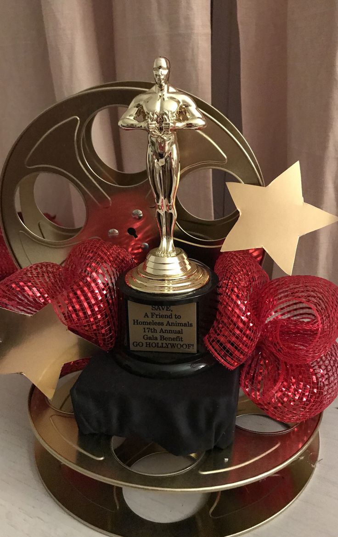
1. Compute the real length of the gold trophy statuette.
The longest visible dimension of the gold trophy statuette is 20.5 cm.
